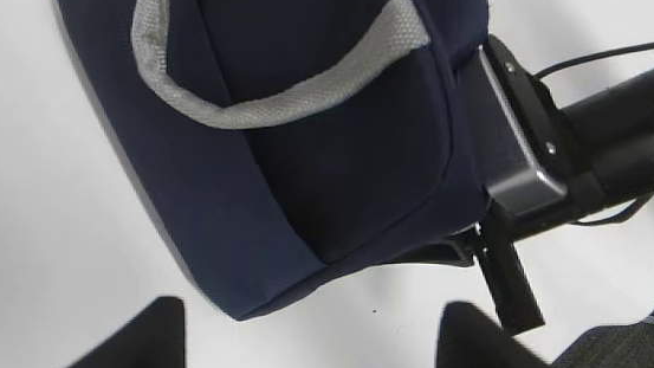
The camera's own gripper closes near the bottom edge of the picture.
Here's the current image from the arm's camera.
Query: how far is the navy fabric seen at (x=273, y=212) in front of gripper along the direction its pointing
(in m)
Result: Roughly 0.152 meters.
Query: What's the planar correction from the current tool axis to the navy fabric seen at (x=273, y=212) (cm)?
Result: Left by 1.9 centimeters and down by 3.0 centimeters.
